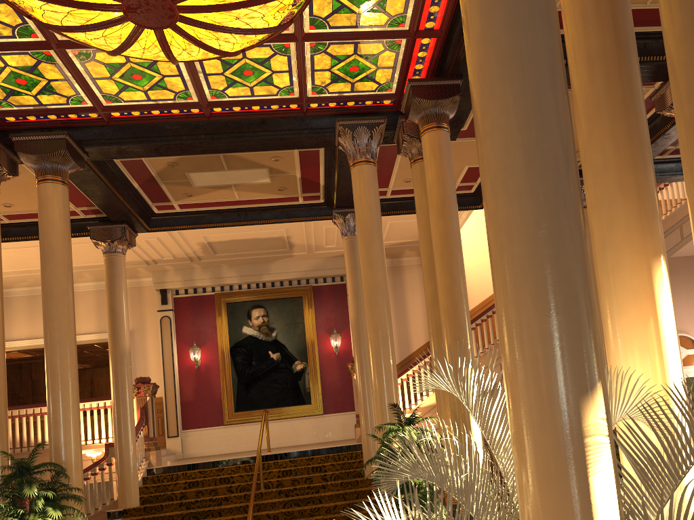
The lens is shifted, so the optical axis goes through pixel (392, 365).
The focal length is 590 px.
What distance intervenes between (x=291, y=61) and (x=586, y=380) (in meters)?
6.31

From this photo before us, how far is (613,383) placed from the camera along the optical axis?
2495mm

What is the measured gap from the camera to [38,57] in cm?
626

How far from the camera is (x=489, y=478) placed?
245cm

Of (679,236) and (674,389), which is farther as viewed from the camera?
(679,236)

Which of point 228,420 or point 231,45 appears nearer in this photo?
point 231,45

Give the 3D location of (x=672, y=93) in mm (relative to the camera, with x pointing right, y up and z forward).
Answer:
(1108, 1094, 2370)

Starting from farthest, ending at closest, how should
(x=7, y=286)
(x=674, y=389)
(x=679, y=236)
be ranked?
(x=7, y=286) > (x=679, y=236) > (x=674, y=389)

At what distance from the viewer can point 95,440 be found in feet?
37.2

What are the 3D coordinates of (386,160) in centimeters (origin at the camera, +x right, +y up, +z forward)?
(-16, 339, 977)

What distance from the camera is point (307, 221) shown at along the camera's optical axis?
1258 centimetres

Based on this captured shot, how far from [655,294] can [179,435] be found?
13859 mm

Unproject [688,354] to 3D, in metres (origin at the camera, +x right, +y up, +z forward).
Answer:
(8.58, 0.30, 17.16)

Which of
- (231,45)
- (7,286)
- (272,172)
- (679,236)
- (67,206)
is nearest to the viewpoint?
(231,45)

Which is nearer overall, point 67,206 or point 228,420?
point 67,206

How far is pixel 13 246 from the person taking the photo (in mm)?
12061

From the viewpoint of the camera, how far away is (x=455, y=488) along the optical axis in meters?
2.48

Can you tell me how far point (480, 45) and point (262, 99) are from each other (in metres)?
6.18

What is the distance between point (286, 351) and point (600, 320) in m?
8.19

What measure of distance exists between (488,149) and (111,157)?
7521 millimetres

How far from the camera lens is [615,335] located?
9.76 ft

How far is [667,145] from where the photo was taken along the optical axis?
970cm

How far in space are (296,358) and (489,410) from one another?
13313 mm
